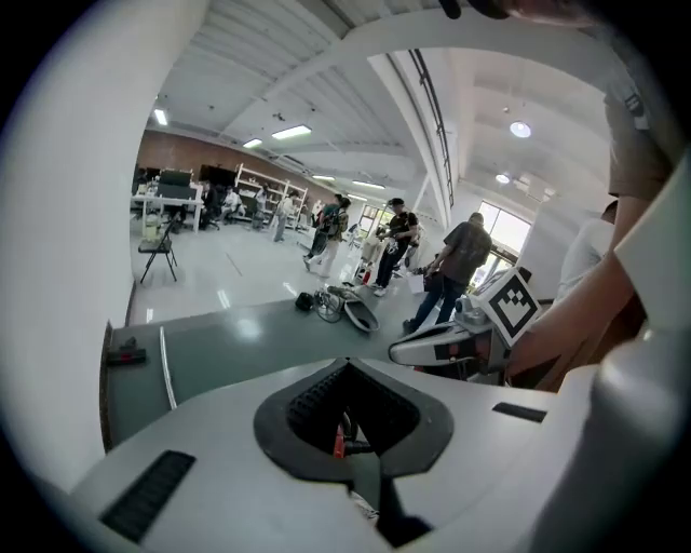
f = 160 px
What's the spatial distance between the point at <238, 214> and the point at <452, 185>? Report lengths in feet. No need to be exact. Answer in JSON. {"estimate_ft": 26}
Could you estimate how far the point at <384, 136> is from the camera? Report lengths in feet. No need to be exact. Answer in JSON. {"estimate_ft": 8}
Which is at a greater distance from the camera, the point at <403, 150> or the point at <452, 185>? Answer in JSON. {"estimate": "point at <452, 185>"}
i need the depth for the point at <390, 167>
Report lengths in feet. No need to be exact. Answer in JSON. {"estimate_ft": 12}
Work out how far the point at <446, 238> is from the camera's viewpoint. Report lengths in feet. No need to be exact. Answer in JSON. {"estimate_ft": 5}
